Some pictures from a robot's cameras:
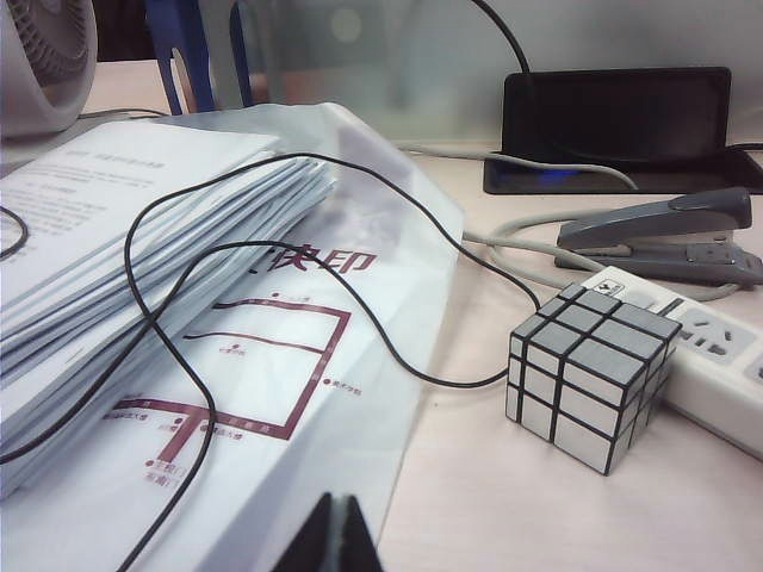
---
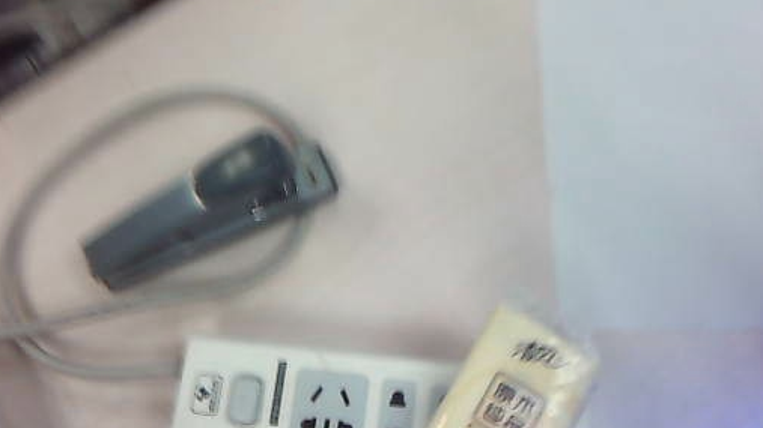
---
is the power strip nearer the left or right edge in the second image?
left

